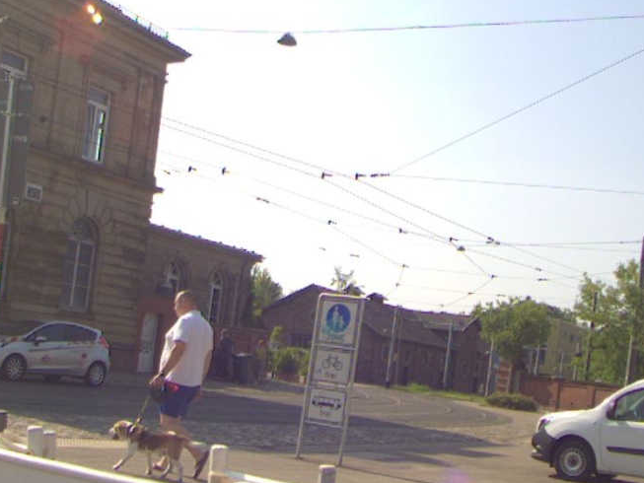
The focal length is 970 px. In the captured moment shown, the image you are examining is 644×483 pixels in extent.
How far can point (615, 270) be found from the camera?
63.8 metres

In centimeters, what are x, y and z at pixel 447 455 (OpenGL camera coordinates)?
(222, -366, -1699)

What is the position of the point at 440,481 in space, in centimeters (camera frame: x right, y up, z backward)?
(154, -300, -1239)

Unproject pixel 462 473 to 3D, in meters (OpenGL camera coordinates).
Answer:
(2.03, -3.25, -13.88)

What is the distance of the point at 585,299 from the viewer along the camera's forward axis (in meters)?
63.2

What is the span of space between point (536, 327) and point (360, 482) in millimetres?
46161

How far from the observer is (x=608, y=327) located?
198 ft

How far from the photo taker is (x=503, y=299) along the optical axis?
5744cm

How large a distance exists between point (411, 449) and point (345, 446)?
54.9 inches

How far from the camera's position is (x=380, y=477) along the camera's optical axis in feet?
38.6

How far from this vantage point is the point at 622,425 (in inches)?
571

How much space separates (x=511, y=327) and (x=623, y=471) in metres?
41.1

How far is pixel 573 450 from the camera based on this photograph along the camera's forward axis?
49.1ft

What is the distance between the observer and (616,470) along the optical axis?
14.5 metres

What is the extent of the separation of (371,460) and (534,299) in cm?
4345

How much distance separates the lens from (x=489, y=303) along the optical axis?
57926mm
